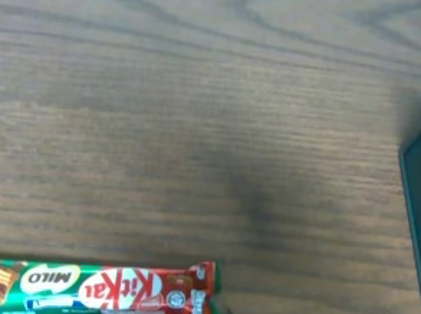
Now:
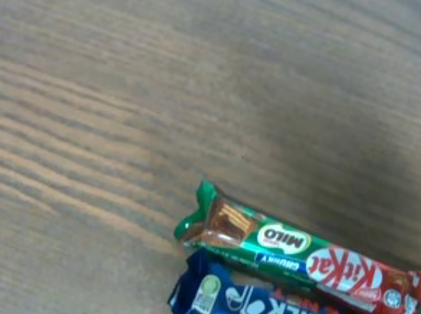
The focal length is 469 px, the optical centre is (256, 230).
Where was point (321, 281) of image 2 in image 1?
[101, 307]
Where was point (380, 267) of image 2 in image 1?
[157, 273]
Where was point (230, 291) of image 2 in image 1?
out of view
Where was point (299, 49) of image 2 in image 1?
[37, 81]
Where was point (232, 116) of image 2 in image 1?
out of view
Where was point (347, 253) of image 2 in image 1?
[120, 270]
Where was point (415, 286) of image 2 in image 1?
[202, 278]
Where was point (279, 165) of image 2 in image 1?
[41, 203]
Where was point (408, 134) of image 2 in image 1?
[169, 133]
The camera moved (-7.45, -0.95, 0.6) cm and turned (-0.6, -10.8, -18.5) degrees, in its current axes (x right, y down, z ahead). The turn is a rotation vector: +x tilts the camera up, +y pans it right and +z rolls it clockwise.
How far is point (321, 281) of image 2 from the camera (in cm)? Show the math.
In image 1: (101, 307)
Lens distortion: small
Without the rotation = (101, 307) rotated by (0.6, 10.8, 18.5) degrees = (178, 262)
Shift in x = 178 - 321 = -143 px
Pixels from centre = 178 - 256 = -78 px
Depth = (focal length * move right - pixels from centre * move ahead) / shift = (469 * (-7.45) - (-78) * 0.6) / (-143) = (-3494.05 - (-46.8)) / (-143) = -3447.25 / (-143) = 24.1 cm
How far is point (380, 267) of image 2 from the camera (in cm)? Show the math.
In image 1: (157, 273)
Lens distortion: small
Without the rotation = (157, 273) rotated by (0.6, 10.8, 18.5) degrees = (238, 248)
Shift in x = 238 - 380 = -142 px
Pixels from centre = 238 - 256 = -18 px
Depth = (focal length * move right - pixels from centre * move ahead) / shift = (469 * (-7.45) - (-18) * 0.6) / (-142) = (-3494.05 - (-10.8)) / (-142) = -3483.25 / (-142) = 24.5 cm
